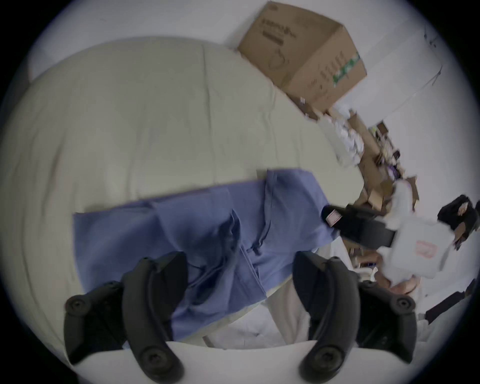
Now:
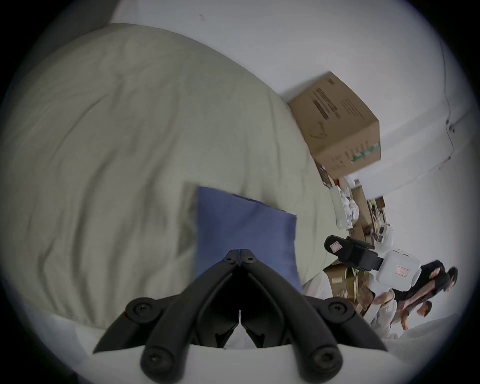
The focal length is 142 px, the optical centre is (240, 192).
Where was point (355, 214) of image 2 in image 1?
[359, 145]
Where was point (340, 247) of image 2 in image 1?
[339, 217]
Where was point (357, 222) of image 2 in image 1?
[364, 153]
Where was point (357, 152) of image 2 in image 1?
[335, 69]
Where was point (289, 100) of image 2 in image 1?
[237, 44]
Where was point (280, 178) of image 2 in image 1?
[214, 124]
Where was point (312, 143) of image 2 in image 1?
[276, 75]
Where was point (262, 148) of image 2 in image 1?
[176, 99]
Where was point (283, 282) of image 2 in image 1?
on the gripper
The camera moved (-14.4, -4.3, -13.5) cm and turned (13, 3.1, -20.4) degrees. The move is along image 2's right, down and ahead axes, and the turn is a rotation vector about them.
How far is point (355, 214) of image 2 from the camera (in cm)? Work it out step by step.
Match in image 1: (359, 145)
Lens distortion: too large to triangulate
Depth by eye ≈ 104.5 cm
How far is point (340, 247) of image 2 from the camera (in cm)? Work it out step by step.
Match in image 1: (339, 217)
Lens distortion: too large to triangulate
Depth by eye ≈ 22.3 cm
